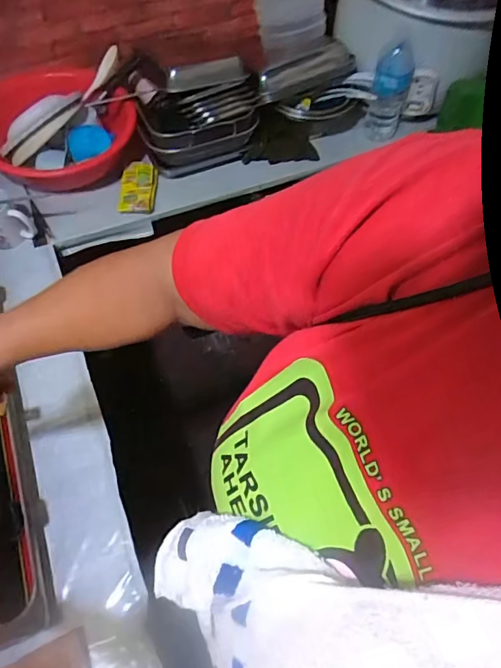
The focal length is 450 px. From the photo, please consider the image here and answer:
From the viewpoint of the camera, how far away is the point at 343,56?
3.614 feet

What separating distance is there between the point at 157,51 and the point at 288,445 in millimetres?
1250

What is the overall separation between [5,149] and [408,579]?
1.087 meters

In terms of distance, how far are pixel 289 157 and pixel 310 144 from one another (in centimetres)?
6.8

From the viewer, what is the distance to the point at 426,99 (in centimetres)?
114.1

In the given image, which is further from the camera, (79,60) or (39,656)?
(79,60)

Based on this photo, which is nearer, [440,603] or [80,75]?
[440,603]

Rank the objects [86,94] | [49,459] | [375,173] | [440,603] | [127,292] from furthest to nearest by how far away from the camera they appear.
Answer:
[86,94], [49,459], [127,292], [375,173], [440,603]

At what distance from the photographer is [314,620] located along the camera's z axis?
0.208 m

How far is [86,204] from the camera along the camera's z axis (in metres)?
1.018

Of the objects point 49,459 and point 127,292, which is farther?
point 49,459

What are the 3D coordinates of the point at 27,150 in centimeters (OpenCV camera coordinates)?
(-48.3, -39.8, 98.1)

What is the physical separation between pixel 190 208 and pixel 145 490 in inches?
25.39

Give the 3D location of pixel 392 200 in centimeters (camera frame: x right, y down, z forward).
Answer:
(7.2, -6.8, 23.0)

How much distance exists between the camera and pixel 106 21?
1064mm

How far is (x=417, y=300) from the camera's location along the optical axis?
21.3cm

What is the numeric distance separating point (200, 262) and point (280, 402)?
130mm

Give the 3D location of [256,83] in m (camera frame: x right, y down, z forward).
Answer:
(0.013, -0.573, 1.035)

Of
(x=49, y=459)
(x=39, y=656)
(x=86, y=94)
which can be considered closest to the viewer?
(x=39, y=656)

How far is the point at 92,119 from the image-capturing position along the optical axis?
1025mm

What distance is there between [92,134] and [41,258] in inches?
11.78

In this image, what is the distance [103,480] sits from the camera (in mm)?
726

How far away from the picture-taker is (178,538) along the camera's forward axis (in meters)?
0.293
